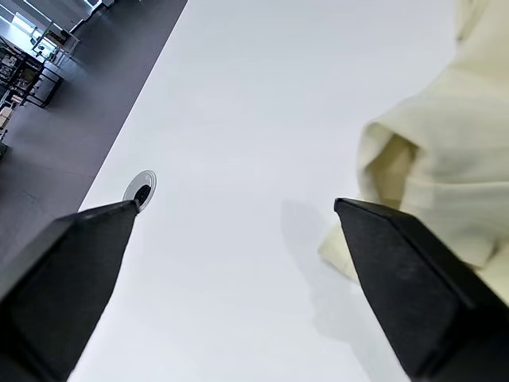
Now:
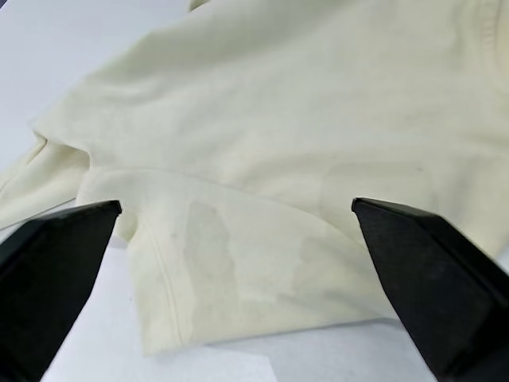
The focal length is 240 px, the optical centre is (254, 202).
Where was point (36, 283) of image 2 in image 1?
on the gripper
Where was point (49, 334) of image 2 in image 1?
on the gripper
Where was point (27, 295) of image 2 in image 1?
on the gripper
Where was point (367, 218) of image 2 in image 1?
on the gripper
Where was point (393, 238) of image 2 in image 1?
on the gripper
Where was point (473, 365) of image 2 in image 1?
on the gripper
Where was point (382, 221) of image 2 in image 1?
on the gripper
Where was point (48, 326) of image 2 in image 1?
on the gripper
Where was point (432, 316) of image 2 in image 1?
on the gripper
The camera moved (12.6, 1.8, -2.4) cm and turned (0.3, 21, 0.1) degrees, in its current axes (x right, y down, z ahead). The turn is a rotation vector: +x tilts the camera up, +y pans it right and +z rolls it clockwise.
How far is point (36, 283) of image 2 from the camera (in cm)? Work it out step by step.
In image 1: it moves with the camera, so can't triangulate
Depth by eye ≈ 5.9 cm
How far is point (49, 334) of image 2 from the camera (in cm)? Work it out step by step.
In image 1: it moves with the camera, so can't triangulate
Depth by eye ≈ 6.3 cm
